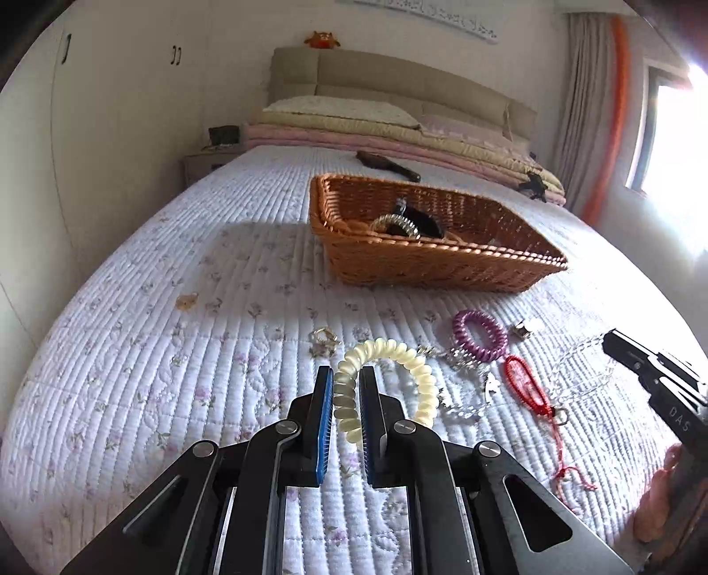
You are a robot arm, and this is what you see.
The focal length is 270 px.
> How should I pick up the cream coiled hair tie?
Grip one side of the coil gently and lift it straight up, so it doesn't stretch or snag on anything nearby.
> Is the distance from the camera to the point at 390,157 smaller than the distance from the camera to the point at 325,286? (yes/no)
No.
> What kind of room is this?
It's a bedroom.
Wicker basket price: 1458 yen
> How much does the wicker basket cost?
The wicker basket costs 1458 yen.
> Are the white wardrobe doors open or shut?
The white wardrobe doors are shut.
> Is the bed at 176,354 less than 70 mm away from where the picture was taken? (yes/no)
No.
